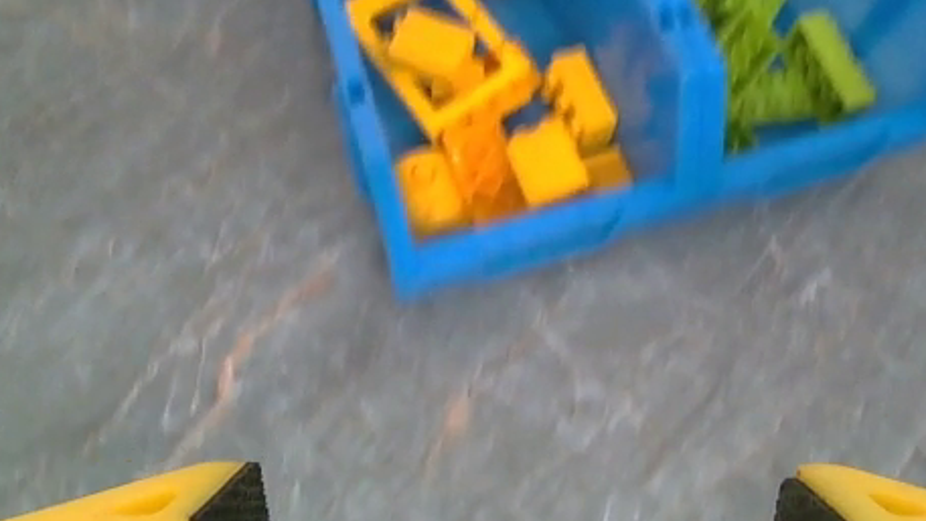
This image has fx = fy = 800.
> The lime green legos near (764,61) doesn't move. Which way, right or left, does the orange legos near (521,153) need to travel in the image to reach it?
Right.
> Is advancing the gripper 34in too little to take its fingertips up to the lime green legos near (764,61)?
No.
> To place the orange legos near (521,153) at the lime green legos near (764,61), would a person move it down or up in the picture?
Up.
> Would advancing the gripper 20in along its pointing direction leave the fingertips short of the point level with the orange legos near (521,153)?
No.
